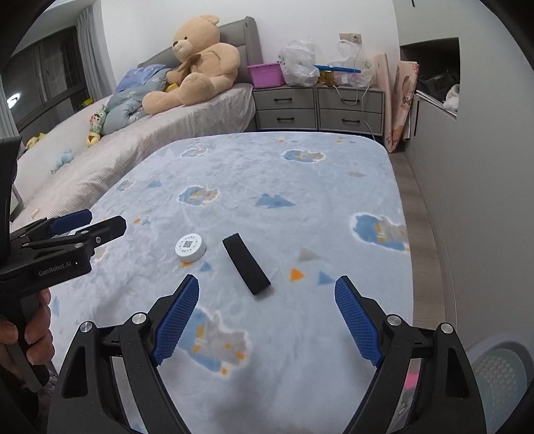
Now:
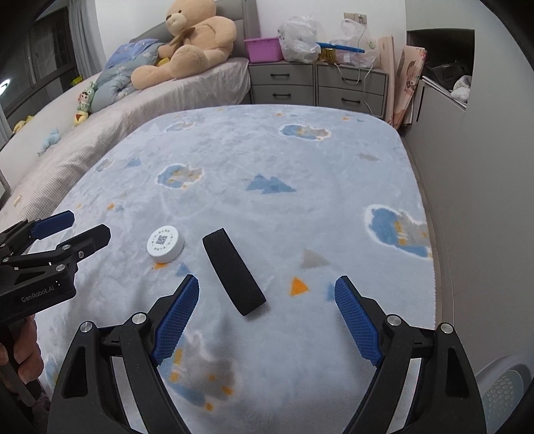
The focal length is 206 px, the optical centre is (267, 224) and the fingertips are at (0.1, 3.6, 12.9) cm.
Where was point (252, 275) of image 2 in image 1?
[261, 267]
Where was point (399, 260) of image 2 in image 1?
[378, 253]
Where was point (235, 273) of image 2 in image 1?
[248, 266]
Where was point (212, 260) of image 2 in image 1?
[231, 256]
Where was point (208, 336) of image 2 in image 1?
[225, 314]
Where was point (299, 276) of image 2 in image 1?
[297, 267]
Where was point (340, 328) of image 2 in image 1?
[330, 304]
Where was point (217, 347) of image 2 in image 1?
[232, 322]
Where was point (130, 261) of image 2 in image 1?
[159, 262]
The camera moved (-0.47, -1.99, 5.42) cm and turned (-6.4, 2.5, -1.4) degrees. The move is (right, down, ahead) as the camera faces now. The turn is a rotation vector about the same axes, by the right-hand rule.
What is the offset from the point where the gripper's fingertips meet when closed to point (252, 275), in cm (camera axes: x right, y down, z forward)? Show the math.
In image 1: (261, 267)
Lens distortion: small
Corrected for the turn = (261, 267) rotated by (6.4, -2.5, 1.4) degrees = (251, 243)
Parallax in y = 243 - 275 = -32 px
Pixels from centre = 243 - 224 = 19 px
Depth = (focal length * move down - pixels from centre * move ahead) / parallax = (206 * (-1.99) - 19 * 5.42) / (-32) = (-409.94 - 102.98) / (-32) = -512.92 / (-32) = 16.0 cm
Right of the camera = (x - centre x) * depth / focal length = (252 - 267) * 16.0 / 206 = -1.2 cm
Down from the camera = (y - centre y) * depth / focal length = (275 - 224) * 16.0 / 206 = 4.0 cm
From the fingertips = (right, down, depth) - fingertips = (-1.2, 4.0, 16.0) - (0.1, 3.6, 12.9) = (-1.3, 0.4, 3.1) cm
Between the fingers? no
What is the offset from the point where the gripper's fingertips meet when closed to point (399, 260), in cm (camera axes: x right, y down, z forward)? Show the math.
In image 1: (378, 253)
Lens distortion: too large to triangulate
Depth by eye ≈ 15.4 cm
Right of the camera ≈ 11.9 cm
Down from the camera ≈ 3.3 cm
From the fingertips = (right, down, depth) - fingertips = (11.9, 3.3, 15.4) - (0.1, 3.6, 12.9) = (11.8, -0.3, 2.5) cm
Between the fingers? no
